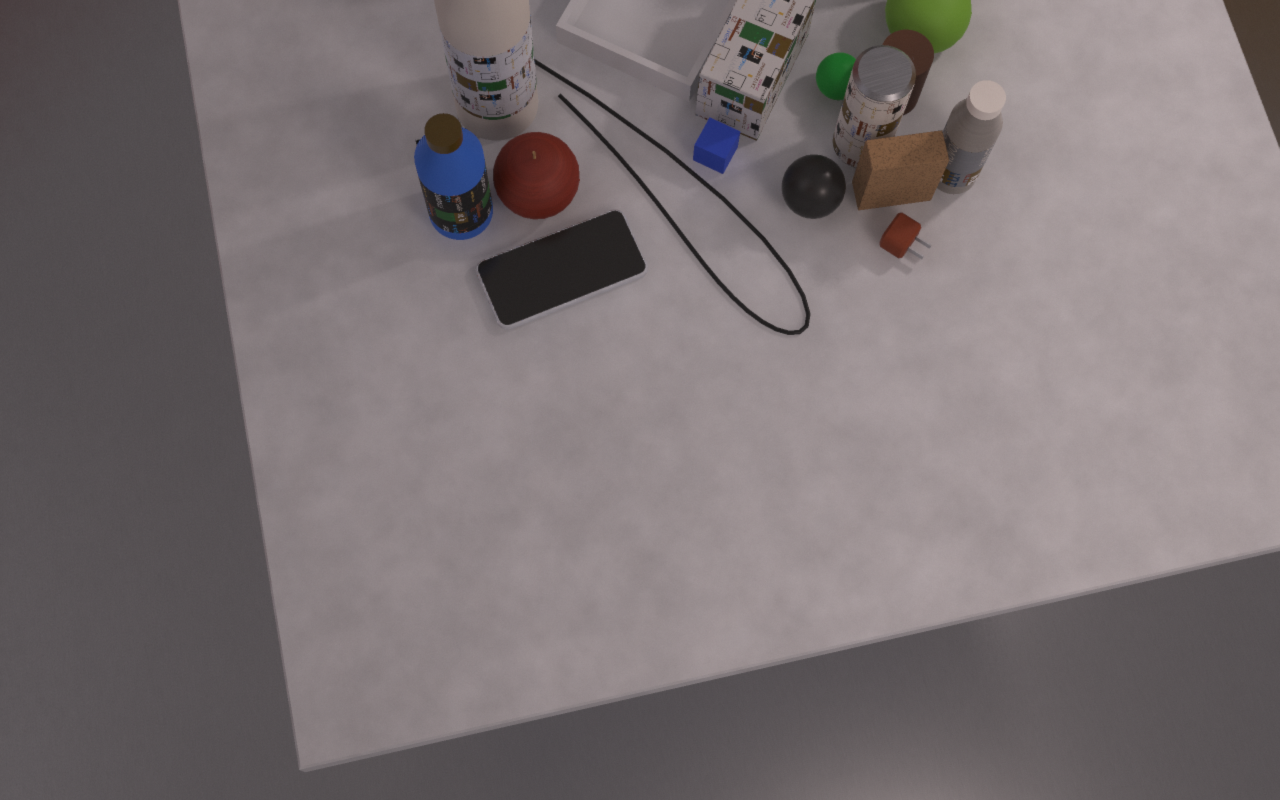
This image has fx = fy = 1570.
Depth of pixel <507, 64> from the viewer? 1.3 m
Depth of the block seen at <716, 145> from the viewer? 1.4 m
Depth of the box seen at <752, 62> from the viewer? 1.4 m
